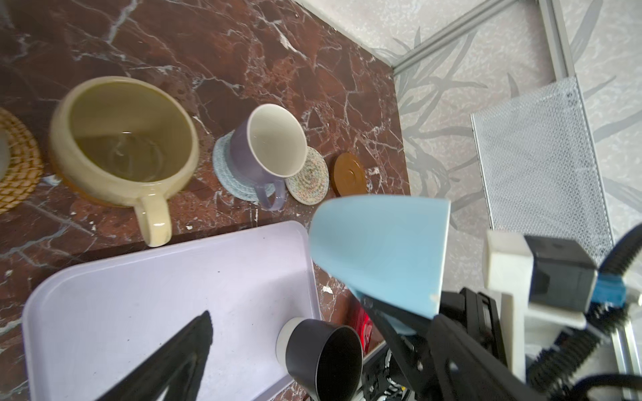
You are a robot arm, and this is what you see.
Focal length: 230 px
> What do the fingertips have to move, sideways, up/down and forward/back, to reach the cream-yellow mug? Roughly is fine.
21 centimeters to the left, then 3 centimeters up, then 19 centimeters forward
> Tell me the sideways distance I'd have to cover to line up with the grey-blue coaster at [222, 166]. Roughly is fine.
13 centimeters to the left
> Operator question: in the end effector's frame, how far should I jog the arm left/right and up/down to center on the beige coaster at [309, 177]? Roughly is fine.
1 centimeter to the left, then 7 centimeters down
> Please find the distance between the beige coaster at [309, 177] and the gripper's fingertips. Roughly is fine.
about 34 centimeters
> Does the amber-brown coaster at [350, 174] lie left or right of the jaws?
right
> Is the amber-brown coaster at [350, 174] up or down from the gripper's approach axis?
down
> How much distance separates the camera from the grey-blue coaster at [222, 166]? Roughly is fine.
about 32 centimeters
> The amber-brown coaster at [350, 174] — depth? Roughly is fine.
about 51 centimeters
